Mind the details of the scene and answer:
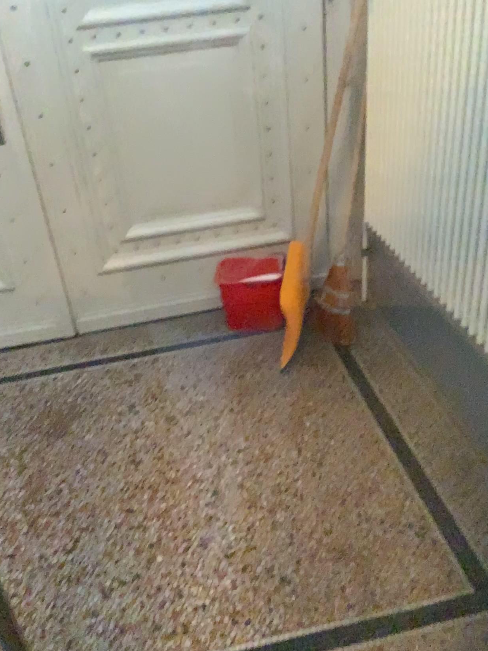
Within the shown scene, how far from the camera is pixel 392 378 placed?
239cm

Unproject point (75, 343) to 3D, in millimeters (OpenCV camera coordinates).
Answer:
(-704, 74, 2649)

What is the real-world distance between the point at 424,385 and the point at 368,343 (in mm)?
377

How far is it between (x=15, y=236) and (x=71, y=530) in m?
1.35

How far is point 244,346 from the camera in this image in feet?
4.31

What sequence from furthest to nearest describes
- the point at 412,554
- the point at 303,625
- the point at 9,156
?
the point at 412,554
the point at 303,625
the point at 9,156

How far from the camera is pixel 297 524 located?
1857mm

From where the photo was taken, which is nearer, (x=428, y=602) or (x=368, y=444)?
(x=428, y=602)

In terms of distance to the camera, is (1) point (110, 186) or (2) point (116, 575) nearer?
(1) point (110, 186)

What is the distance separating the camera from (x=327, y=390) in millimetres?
2285

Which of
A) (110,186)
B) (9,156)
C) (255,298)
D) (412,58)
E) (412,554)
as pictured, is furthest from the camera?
(412,58)

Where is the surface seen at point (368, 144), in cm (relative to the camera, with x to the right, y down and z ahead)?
(48, -70, 243)

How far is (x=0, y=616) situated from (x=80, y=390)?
1.81m

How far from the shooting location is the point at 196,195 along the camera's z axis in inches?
43.9

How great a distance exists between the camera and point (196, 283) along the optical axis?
1.62 m

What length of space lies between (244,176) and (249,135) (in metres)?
0.07

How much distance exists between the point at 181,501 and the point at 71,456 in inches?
17.8

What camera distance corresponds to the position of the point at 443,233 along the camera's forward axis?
76.9 inches

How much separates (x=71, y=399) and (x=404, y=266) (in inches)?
54.1

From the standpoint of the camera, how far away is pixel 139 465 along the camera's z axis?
2.16 meters

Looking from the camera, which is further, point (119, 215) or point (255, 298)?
point (255, 298)

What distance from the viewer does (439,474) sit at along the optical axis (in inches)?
77.6

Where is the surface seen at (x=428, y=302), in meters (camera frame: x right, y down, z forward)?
(0.67, -0.09, 2.29)
